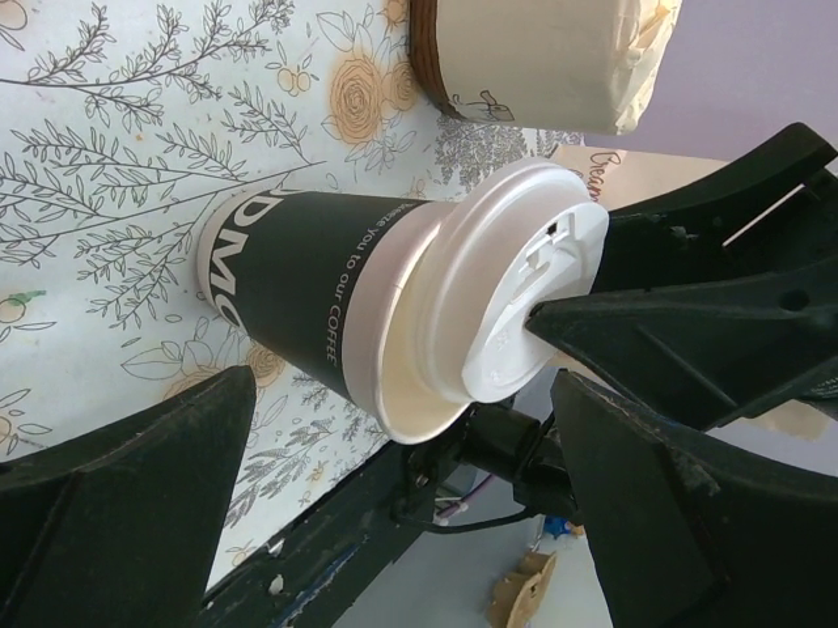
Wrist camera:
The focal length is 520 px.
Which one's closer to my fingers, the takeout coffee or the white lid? takeout coffee
